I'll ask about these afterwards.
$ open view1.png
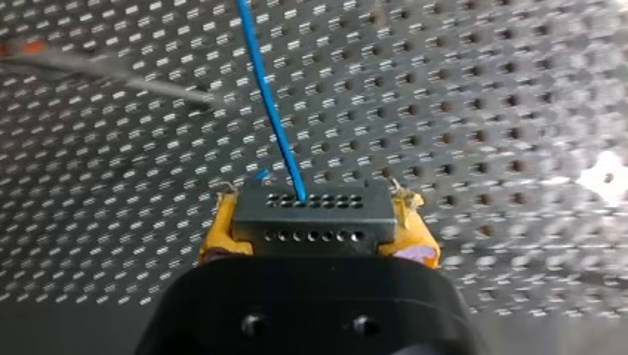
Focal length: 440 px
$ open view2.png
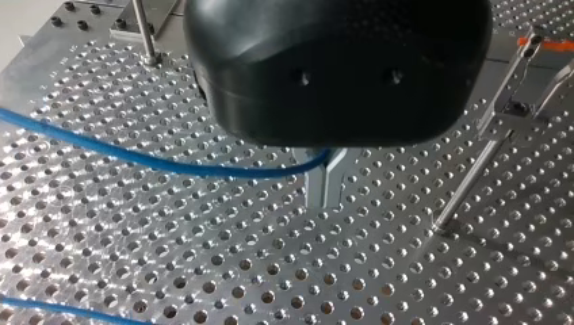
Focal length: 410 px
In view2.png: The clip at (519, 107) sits 22.1 centimetres from the camera.
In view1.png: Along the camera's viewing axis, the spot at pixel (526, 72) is 27.7 centimetres out.
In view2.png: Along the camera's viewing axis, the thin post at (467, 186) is 27.3 centimetres out.
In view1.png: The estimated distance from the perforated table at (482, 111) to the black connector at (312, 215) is 20.6 centimetres.
